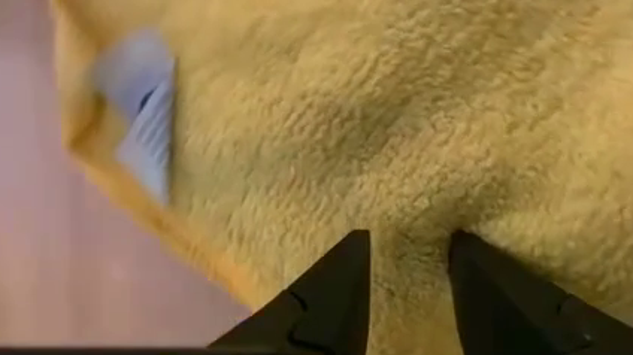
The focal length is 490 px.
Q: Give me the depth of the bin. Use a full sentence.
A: I don't see any bin in this image.
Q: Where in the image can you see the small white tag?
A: [139, 123]
